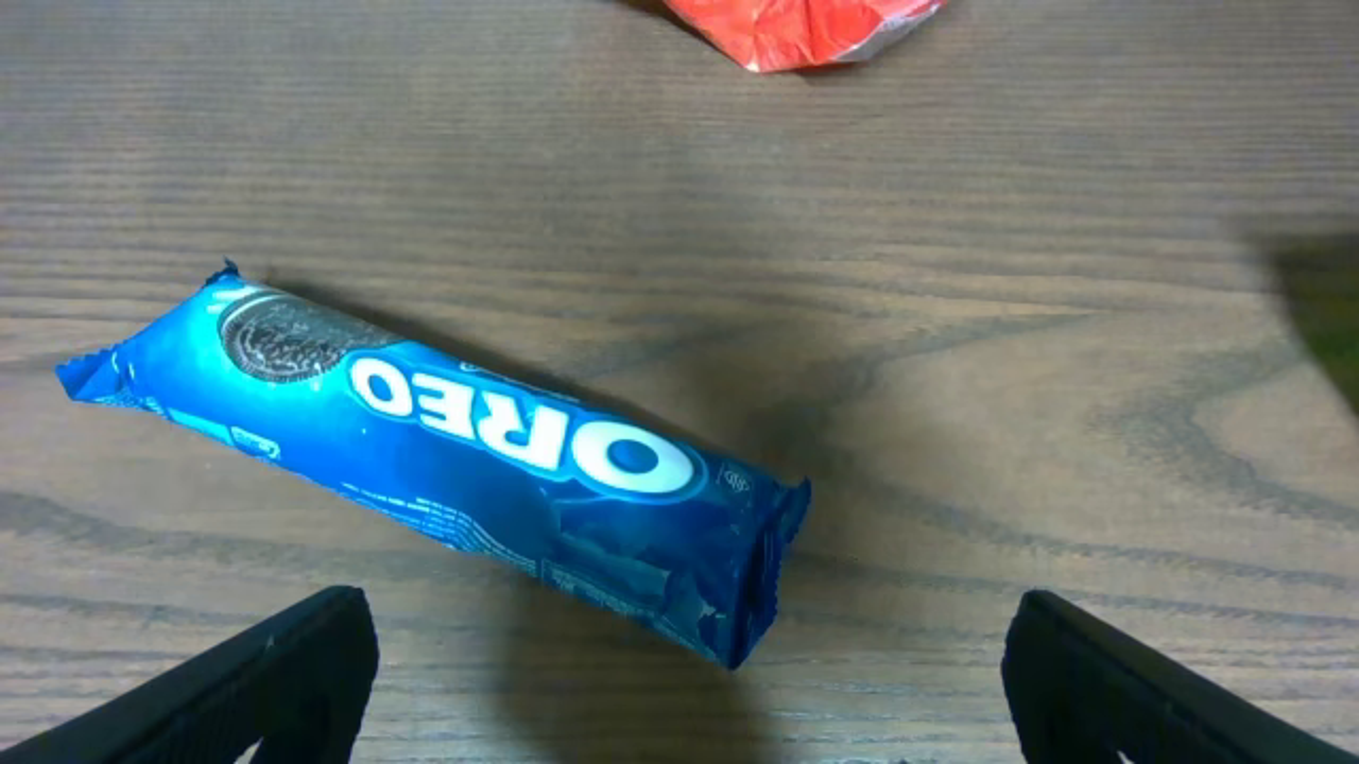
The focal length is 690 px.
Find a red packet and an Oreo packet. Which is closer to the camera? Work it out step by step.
Red packet: at (780, 35), depth: about 23.8 cm
Oreo packet: at (648, 523), depth: about 15.7 cm
Comparison: 15.7 < 23.8
Closer: Oreo packet
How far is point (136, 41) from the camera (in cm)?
26.0
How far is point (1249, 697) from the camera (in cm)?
17.8
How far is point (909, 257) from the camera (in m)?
0.223
